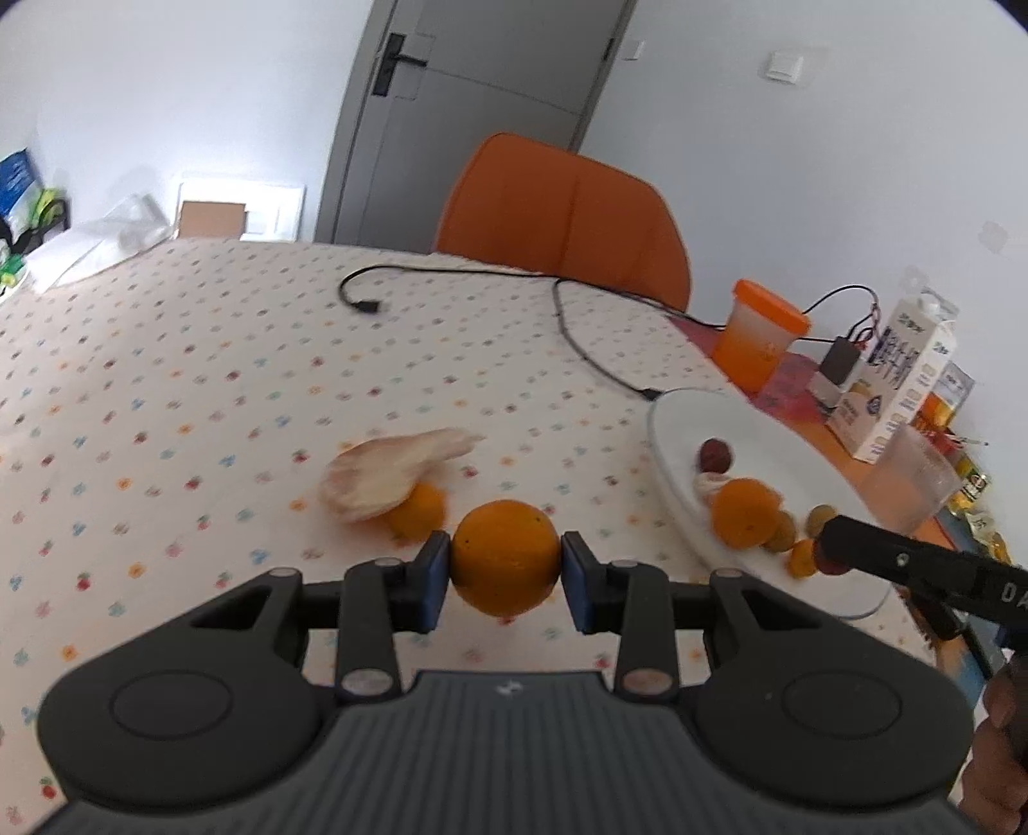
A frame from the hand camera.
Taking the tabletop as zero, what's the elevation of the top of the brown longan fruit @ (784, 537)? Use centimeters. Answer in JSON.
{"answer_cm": 2.9}
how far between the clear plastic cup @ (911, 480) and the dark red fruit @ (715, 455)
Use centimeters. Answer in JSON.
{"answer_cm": 19.1}
